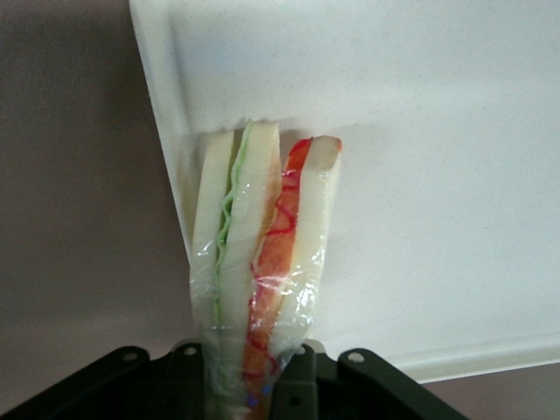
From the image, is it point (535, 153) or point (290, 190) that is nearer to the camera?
point (290, 190)

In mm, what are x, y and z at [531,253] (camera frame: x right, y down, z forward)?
(152, 24, 206)

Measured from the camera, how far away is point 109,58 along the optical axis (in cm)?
12.9

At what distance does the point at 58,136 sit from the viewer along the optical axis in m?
0.14

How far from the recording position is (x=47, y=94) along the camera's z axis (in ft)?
0.44

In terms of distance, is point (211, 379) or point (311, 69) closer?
point (211, 379)

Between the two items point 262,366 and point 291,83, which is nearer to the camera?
point 262,366

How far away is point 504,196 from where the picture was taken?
0.597ft

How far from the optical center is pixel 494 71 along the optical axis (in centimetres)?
14.7

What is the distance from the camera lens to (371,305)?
0.21 m

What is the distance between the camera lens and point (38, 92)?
0.434ft

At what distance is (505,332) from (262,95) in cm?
23.8

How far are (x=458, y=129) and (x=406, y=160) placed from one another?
2.8 centimetres

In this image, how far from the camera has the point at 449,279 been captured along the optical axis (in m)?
0.21

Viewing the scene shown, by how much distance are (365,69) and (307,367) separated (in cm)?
11.7

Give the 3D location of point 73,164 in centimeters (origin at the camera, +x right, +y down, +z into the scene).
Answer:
(-9.2, -2.2, 14.8)

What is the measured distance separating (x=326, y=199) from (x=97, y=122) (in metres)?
0.10

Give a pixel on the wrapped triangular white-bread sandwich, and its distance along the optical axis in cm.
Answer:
(263,263), 10.7 cm
